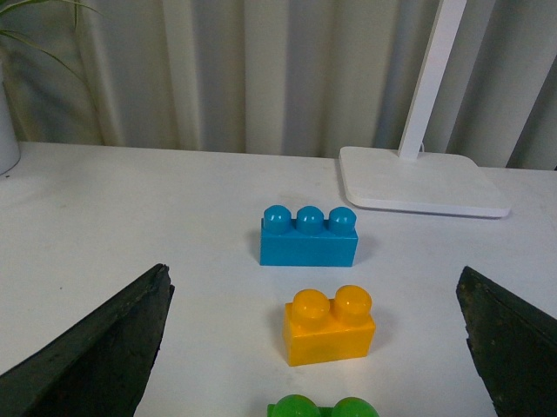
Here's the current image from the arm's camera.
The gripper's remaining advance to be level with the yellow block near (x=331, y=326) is 9.6 cm.
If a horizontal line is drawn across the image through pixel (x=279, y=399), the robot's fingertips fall above it.
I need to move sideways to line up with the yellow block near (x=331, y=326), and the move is 2.8 cm to the right.
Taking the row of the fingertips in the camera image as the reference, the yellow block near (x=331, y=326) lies below it.
